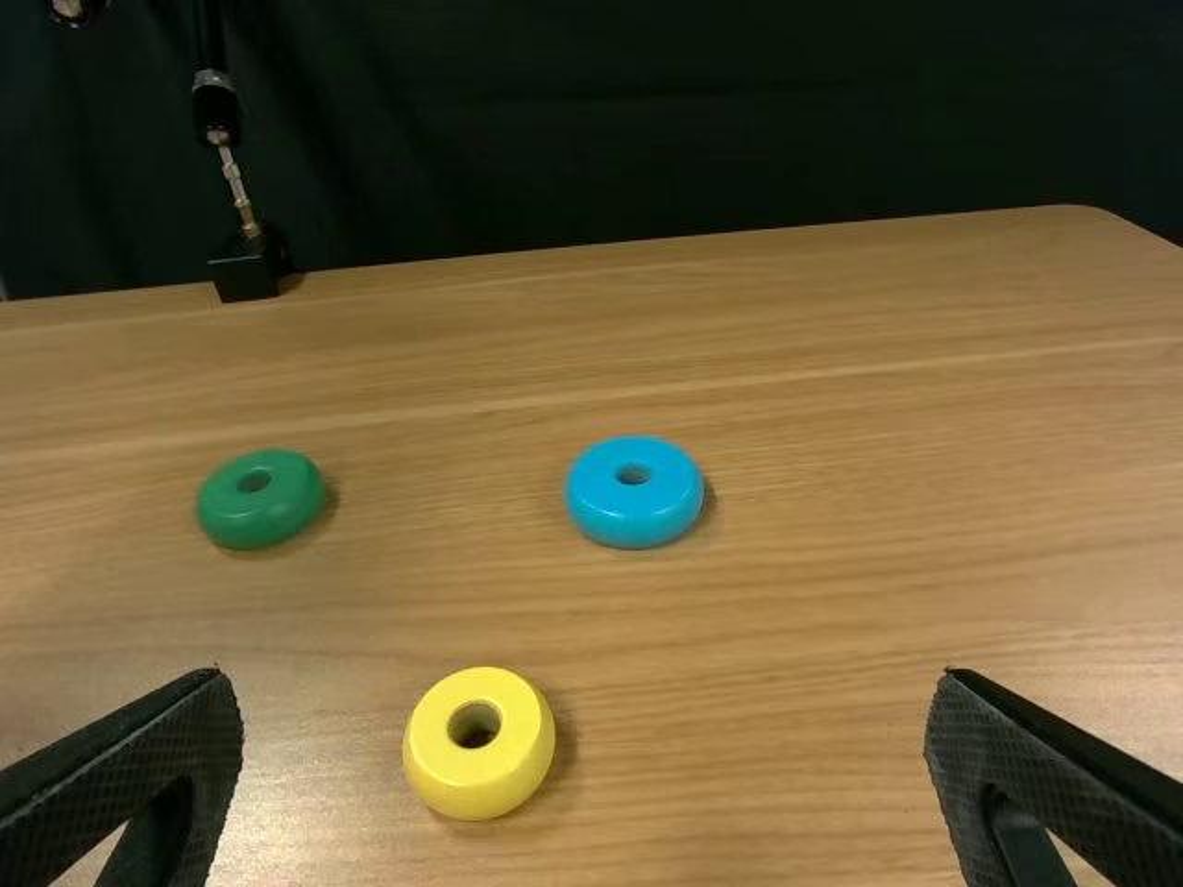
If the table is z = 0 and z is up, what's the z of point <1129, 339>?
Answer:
0.0 cm
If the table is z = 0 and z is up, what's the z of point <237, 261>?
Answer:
3.1 cm
